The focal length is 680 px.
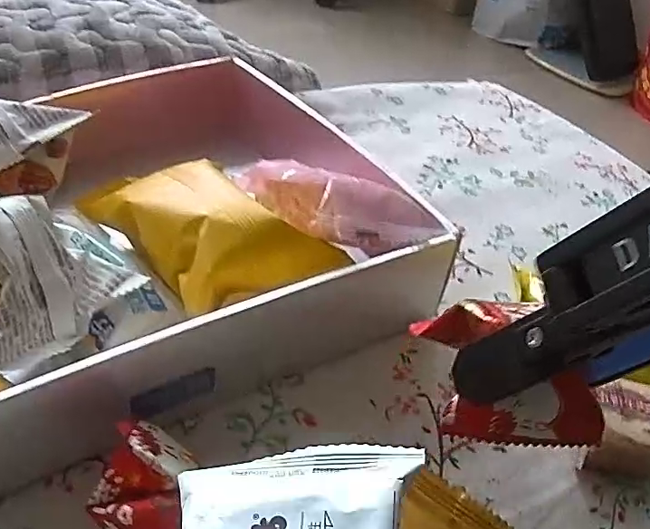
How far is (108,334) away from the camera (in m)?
0.231

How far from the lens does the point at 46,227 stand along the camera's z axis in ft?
0.735

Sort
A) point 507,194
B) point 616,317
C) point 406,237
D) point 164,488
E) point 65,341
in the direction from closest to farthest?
point 616,317
point 164,488
point 65,341
point 406,237
point 507,194

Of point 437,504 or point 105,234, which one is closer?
point 437,504

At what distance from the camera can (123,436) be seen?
0.678 feet

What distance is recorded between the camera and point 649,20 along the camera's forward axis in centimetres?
155.4

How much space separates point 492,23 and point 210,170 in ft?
5.300

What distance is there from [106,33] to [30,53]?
4.8cm

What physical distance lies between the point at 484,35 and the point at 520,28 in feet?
0.348

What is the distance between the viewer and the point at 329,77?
1338 mm

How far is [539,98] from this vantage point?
1436 millimetres

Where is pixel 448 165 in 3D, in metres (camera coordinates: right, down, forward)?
(0.076, -0.063, 0.413)

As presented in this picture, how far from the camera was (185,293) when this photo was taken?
24.3 centimetres

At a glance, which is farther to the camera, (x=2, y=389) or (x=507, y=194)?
(x=507, y=194)

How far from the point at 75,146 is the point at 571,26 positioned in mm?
1612

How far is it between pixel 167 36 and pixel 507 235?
232mm

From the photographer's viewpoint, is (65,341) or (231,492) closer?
(231,492)

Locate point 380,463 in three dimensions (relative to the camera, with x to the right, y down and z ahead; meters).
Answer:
(0.012, 0.042, 0.139)

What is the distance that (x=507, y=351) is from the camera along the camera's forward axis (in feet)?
0.487

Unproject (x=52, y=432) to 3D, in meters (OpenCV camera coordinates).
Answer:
(-0.087, 0.051, 0.198)

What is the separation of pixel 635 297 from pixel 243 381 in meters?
0.156

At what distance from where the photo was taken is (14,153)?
0.282 m

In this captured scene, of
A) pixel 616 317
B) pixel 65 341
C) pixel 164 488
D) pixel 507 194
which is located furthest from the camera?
pixel 507 194
